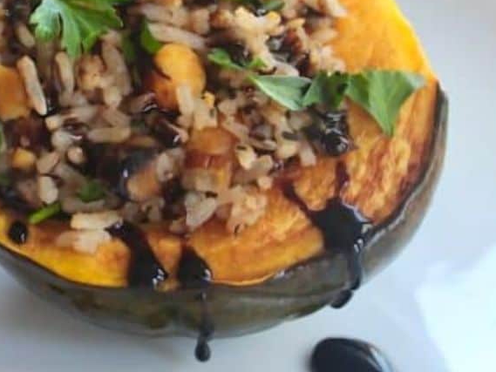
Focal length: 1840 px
What's the depth of the stuffed acorn squash half near (x=156, y=91) in this frame?
[A] 0.356 m [B] 0.781 m
A

What's the depth of the parsley garnish sprig near (x=344, y=86) in this frame?
[A] 0.098 m [B] 0.151 m [C] 0.360 m [D] 0.234 m
C

What's the depth of the roasted acorn squash shell near (x=245, y=262) in this frame?
[A] 0.350 m [B] 0.196 m
A

Can you estimate how far the parsley garnish sprig near (x=344, y=86) is from the roasted acorn squash shell near (x=245, y=262)?
[A] 0.040 m [B] 0.020 m [C] 0.080 m
A

